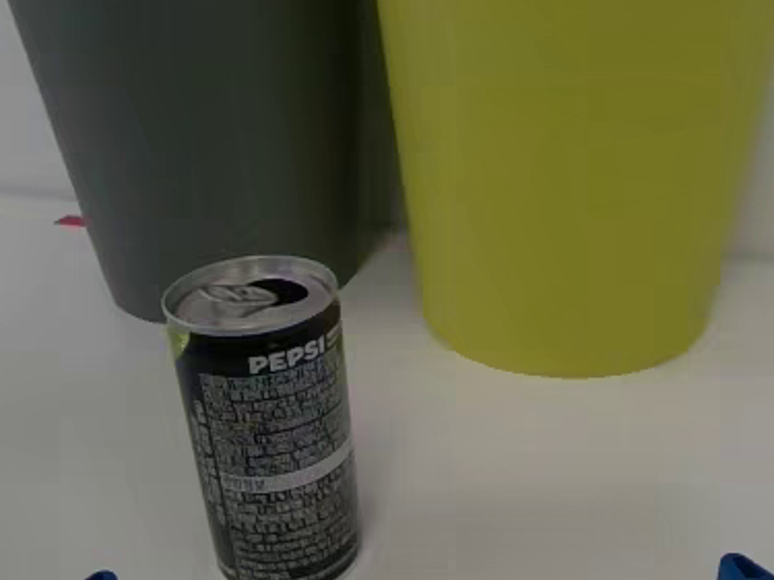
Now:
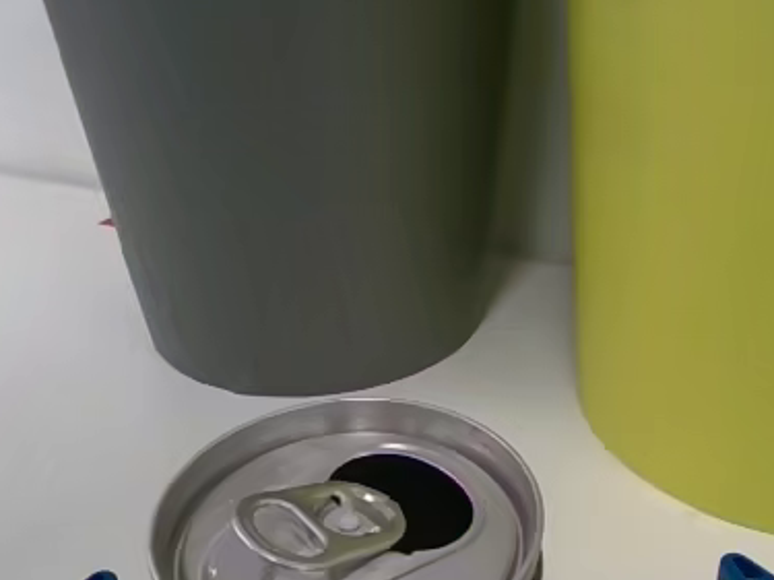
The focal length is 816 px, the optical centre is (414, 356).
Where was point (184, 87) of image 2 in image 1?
[138, 112]
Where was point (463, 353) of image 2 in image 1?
[345, 293]
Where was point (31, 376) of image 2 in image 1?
[28, 328]
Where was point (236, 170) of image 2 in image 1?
[175, 166]
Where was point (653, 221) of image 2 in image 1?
[440, 180]
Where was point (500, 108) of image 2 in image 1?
[356, 117]
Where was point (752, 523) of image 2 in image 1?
[525, 371]
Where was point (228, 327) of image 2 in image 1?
[174, 278]
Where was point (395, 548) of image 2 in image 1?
[272, 303]
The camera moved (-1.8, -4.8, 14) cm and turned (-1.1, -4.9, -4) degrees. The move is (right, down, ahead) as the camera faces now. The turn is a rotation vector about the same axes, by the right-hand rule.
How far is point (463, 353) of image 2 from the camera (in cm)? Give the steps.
Match in image 1: (345, 293)
Lens distortion: small
With the camera's turn undone = (345, 293) rotated by (1.1, 4.9, 4) degrees = (420, 275)
Parallax in y = 275 - 353 = -78 px
Pixels from centre = 275 - 356 = -81 px
Depth = (focal length * move down - pixels from centre * move ahead) / parallax = (816 * (-4.8) - (-81) * 14) / (-78) = (-3916.8 - (-1134)) / (-78) = -2782.8 / (-78) = 35.7 cm
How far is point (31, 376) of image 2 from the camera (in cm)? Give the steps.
Match in image 1: (28, 328)
Lens distortion: small
With the camera's turn undone = (28, 328) rotated by (1.1, 4.9, 4) degrees = (113, 290)
Parallax in y = 290 - 376 = -86 px
Pixels from centre = 290 - 356 = -66 px
Depth = (focal length * move down - pixels from centre * move ahead) / parallax = (816 * (-4.8) - (-66) * 14) / (-86) = (-3916.8 - (-924)) / (-86) = -2992.8 / (-86) = 34.8 cm
